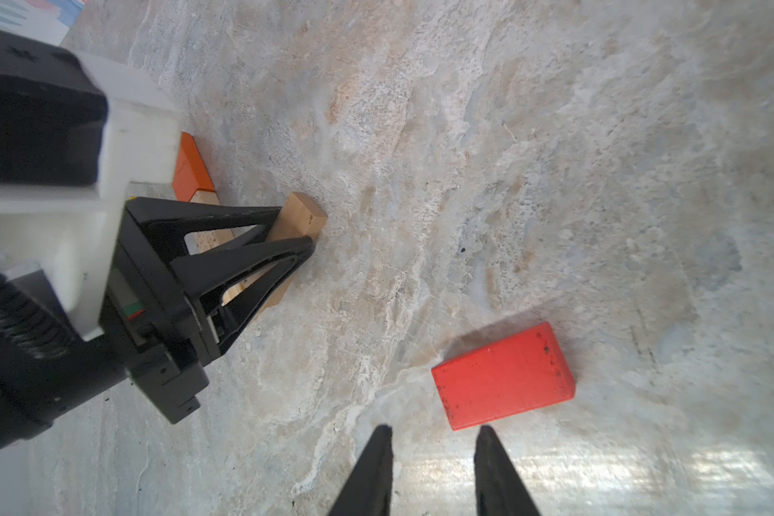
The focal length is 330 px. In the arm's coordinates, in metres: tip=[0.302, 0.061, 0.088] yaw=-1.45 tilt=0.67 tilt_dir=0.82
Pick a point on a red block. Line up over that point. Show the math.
Red block: pixel (503, 376)
Where the gripper would land: (503, 378)
Error right in the image ≈ 0.000 m
Error up in the image ≈ 0.001 m
Image right, in the arm's axes = (cos(yaw), sin(yaw)) = (cos(-1.45), sin(-1.45)) = (0.121, -0.993)
Image up, in the arm's axes = (-sin(yaw), cos(yaw)) = (0.993, 0.121)
Move = error right × image right + error up × image up = 0.000 × (0.121, -0.993) + 0.001 × (0.993, 0.121) = (0.001, 0.000) m
Target = tip + move = (0.302, 0.061) + (0.001, 0.000) = (0.303, 0.061) m
Distance to move = √(0.001² + 0.000²) = 0.001 m
Lined up before the move (within 0.02 m)? 0.001 < 0.02, so yes
